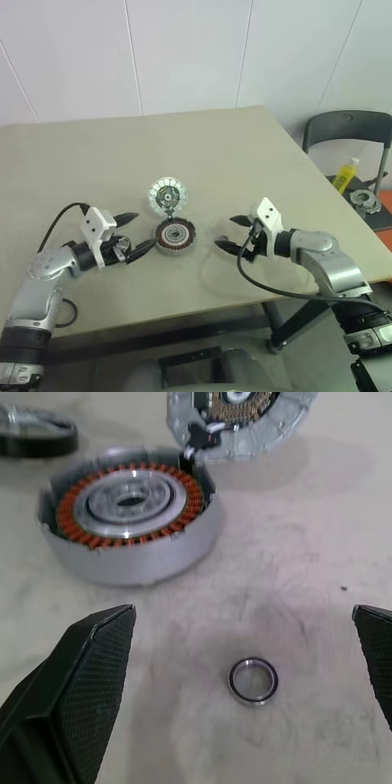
1. Estimate how far from the lens the spoked rotor located at column 16, row 431 is. (in mm) Format: JSON
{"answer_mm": 224}
2. 100 millimetres — is the surface at column 209, row 659 closer than that to the camera? Format: JSON
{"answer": false}
3. Which object has the greater depth, the surface at column 218, row 636 or the surface at column 282, row 718? Format: JSON
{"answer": "surface at column 218, row 636"}
4. Tell which is farther away: the surface at column 211, row 425 or the surface at column 88, row 674. Format: JSON
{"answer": "surface at column 211, row 425"}
5. Tell me: the surface at column 224, row 455 or the surface at column 107, row 653, which is nearer the camera? Format: JSON
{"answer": "surface at column 107, row 653"}
6. Kindly provide the distance between the spoked rotor located at column 16, row 431 and the surface at column 209, row 659. (in mm) Format: JSON
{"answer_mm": 205}
7. Find the distance between the surface at column 107, row 653 and the surface at column 211, row 425. (in mm) Format: JSON
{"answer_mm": 151}
